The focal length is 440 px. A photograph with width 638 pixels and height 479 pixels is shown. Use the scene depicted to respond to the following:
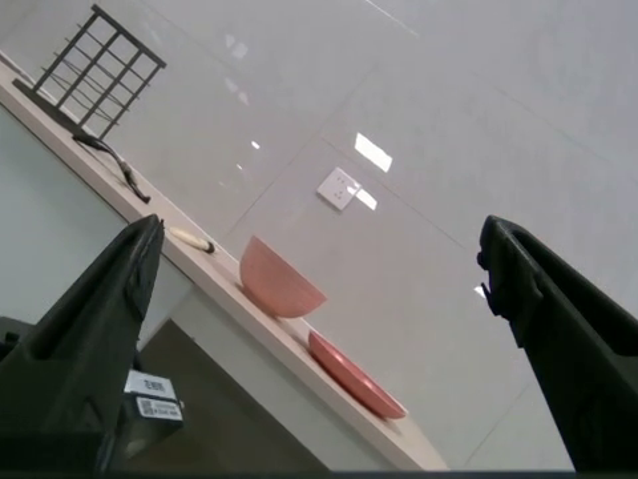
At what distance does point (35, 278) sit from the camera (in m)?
0.524

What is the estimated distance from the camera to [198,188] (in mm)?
1137

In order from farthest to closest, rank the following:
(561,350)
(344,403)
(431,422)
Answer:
(431,422), (344,403), (561,350)

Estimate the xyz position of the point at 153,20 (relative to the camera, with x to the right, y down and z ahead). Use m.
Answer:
(-0.481, -0.633, 1.215)

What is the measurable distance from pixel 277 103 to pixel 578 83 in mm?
757

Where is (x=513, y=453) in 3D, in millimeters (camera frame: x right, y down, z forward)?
(426, 471, 969)

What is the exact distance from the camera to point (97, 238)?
1.721ft

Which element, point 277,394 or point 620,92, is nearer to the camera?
point 277,394

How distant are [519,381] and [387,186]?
536 millimetres

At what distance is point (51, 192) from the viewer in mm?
542

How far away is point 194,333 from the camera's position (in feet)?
1.613

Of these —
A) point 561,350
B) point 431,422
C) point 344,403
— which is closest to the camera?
point 561,350

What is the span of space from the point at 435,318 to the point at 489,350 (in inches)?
5.41

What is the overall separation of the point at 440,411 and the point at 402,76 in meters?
0.823

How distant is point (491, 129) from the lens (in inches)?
42.88

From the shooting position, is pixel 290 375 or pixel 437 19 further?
pixel 437 19

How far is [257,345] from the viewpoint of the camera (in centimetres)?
47.8

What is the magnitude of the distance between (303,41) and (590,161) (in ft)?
2.563

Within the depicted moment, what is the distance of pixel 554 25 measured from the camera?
111.9 cm

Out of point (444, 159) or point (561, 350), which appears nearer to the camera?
point (561, 350)

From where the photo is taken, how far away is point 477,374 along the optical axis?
39.28 inches

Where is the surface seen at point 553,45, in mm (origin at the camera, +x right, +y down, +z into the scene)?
(588, -487, 1112)

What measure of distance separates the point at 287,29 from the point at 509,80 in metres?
0.593
